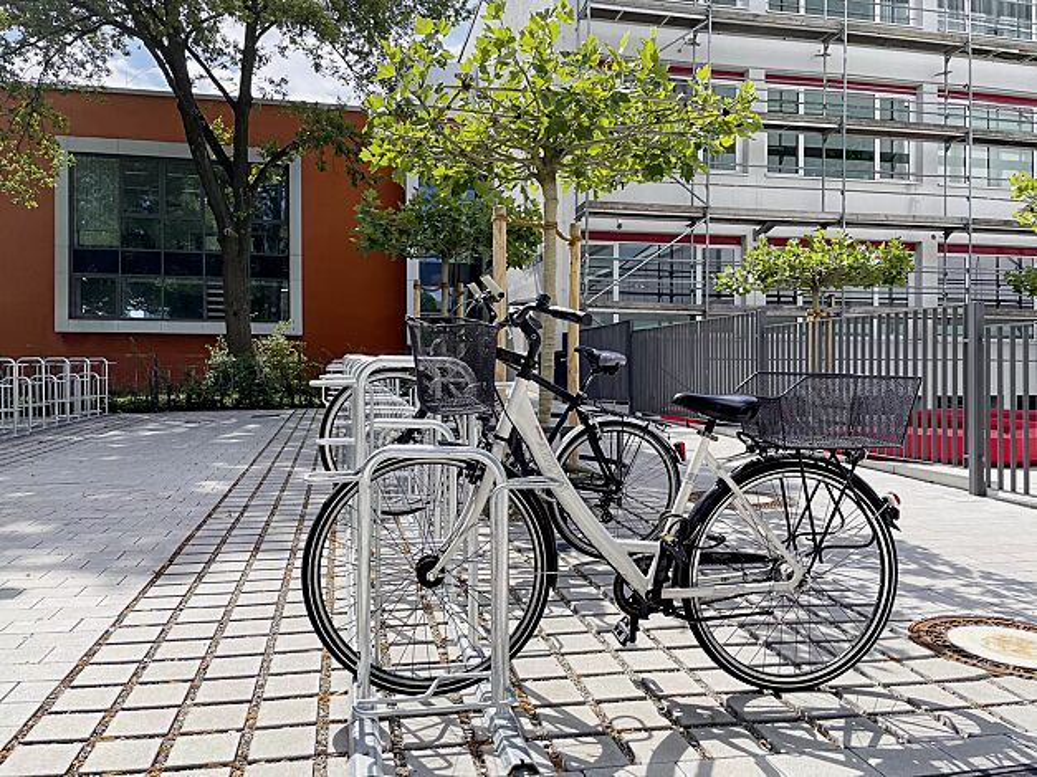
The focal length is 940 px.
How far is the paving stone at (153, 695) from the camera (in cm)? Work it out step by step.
Edge pixels: (127, 698), (186, 693)
Physical size ≈ 21.2 cm
Apparent size = sqrt((186 - 127)^2 + (698 - 693)^2) = 59 px
Depth = focal length * physical size / apparent size = 940 * 21.2 / 59 = 337.8 cm
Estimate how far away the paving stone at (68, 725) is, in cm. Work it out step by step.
Edge pixels: (25, 739), (101, 714)
Physical size ≈ 26.1 cm
Apparent size = sqrt((101 - 25)^2 + (739 - 714)^2) = 80 px
Depth = focal length * physical size / apparent size = 940 * 26.1 / 80 = 306.7 cm
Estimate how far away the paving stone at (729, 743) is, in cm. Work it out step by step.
Edge pixels: (689, 730), (769, 751)
Physical size ≈ 26.4 cm
Apparent size = sqrt((769 - 689)^2 + (751 - 730)^2) = 83 px
Depth = focal length * physical size / apparent size = 940 * 26.4 / 83 = 299.0 cm
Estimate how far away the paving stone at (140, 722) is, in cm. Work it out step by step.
Edge pixels: (109, 724), (172, 721)
Physical size ≈ 21.2 cm
Apparent size = sqrt((172 - 109)^2 + (724 - 721)^2) = 63 px
Depth = focal length * physical size / apparent size = 940 * 21.2 / 63 = 316.3 cm
